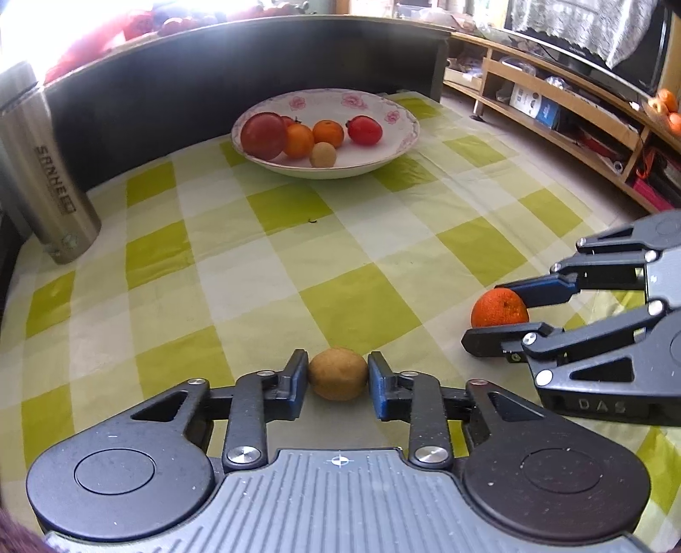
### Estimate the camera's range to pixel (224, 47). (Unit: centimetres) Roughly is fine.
around 24 cm

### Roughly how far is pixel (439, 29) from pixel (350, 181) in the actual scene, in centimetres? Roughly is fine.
around 32 cm

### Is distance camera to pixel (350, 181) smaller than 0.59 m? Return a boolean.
true

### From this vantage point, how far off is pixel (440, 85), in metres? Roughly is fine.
around 0.43 m

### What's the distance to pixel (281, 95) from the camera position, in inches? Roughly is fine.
around 13 in

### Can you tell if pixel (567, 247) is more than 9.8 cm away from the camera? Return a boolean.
true

